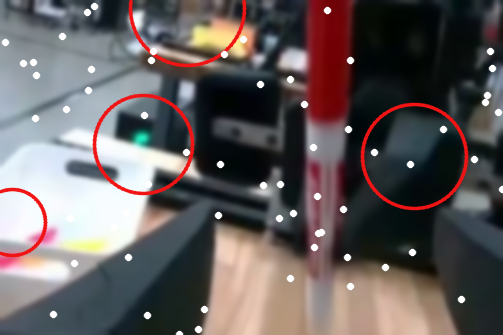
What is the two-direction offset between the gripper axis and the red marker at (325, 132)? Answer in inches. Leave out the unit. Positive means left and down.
(+0.0, -0.4)
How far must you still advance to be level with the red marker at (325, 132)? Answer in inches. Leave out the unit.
1.4
